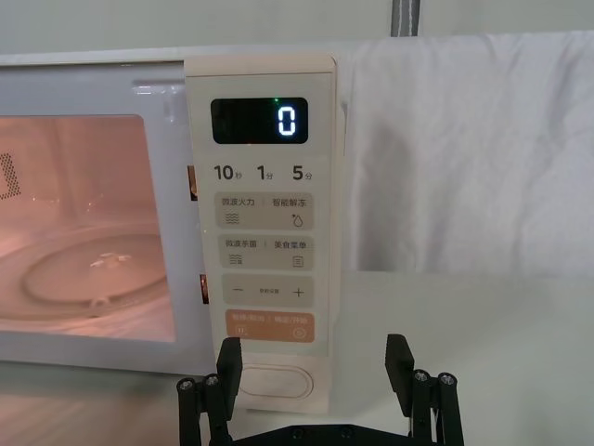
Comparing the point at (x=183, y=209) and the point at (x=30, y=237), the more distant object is the point at (x=30, y=237).
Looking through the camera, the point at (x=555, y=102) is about 48.1 centimeters away.
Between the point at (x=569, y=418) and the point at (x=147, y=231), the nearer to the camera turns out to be the point at (x=569, y=418).
